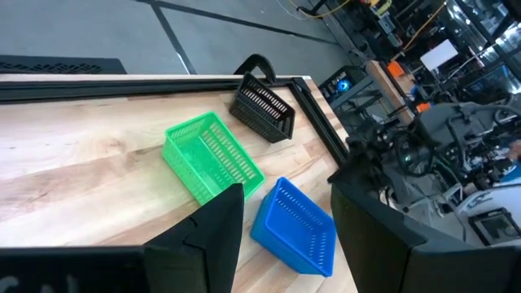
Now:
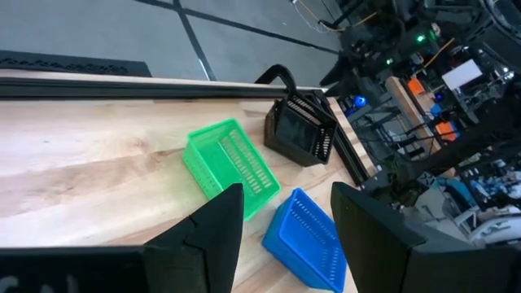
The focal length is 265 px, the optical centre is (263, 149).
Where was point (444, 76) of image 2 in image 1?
[422, 58]
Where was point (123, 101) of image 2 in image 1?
[95, 100]
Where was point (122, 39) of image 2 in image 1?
[94, 36]
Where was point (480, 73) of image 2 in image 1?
[456, 53]
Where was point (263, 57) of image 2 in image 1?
[242, 47]
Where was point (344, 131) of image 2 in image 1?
[327, 117]
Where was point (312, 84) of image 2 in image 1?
[293, 72]
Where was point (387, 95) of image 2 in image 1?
[368, 79]
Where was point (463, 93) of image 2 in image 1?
[441, 73]
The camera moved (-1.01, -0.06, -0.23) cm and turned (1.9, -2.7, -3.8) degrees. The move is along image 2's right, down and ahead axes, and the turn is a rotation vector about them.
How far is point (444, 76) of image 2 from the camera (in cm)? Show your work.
Match in image 1: (422, 58)
Lens distortion: small
With the camera's turn undone = (422, 58) rotated by (-1.9, 2.7, 3.8) degrees = (443, 76)
Shift in x = 443 - 444 = -1 px, too small to triangulate
Depth by eye ≈ 270.9 cm
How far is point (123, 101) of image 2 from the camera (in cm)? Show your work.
Match in image 1: (95, 100)
Lens distortion: small
With the camera's turn undone = (95, 100) rotated by (-1.9, 2.7, 3.8) degrees = (116, 100)
Shift in x = 116 - 123 = -7 px, too small to triangulate
Depth by eye ≈ 40.3 cm
